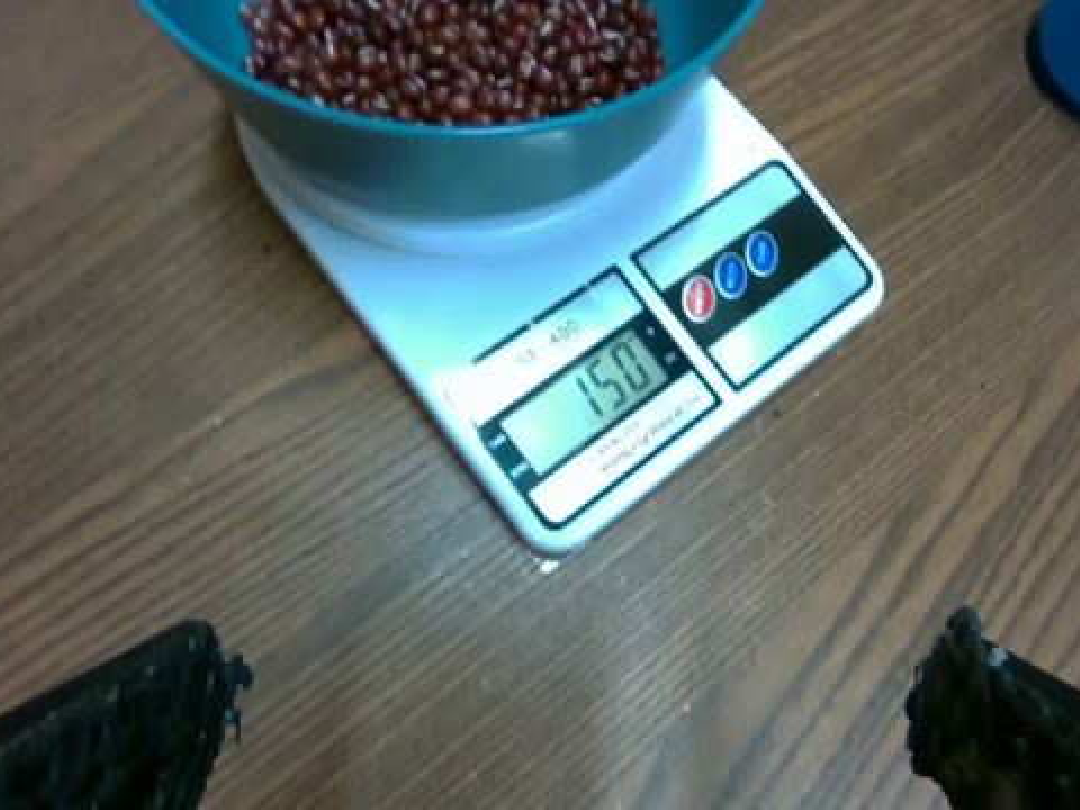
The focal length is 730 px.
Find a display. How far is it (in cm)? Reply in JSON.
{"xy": [613, 381], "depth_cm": 22.5}
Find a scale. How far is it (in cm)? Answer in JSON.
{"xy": [592, 325], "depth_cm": 22.8}
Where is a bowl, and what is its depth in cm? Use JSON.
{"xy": [417, 169], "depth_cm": 16.6}
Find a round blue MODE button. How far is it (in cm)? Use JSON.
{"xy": [761, 250], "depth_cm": 24.4}
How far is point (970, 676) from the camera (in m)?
0.09
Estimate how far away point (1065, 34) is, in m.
0.29
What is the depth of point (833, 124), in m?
0.29
